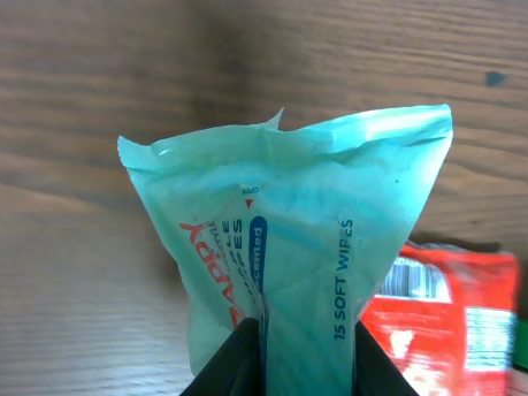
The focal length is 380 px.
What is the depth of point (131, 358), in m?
0.18
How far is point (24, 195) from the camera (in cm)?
17.8
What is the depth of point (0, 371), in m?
0.17
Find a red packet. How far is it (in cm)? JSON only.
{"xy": [438, 318], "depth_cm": 18.3}
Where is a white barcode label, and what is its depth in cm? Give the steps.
Pixel: (415, 282)
Endpoints: (414, 300), (419, 263)
Span in the image = sqrt((419 - 414)^2 + (300 - 263)^2) = 37 px
Real span: about 1.9 cm
Depth = focal length * real span / span in the image = 380 * 1.9 / 37 = 19.5 cm
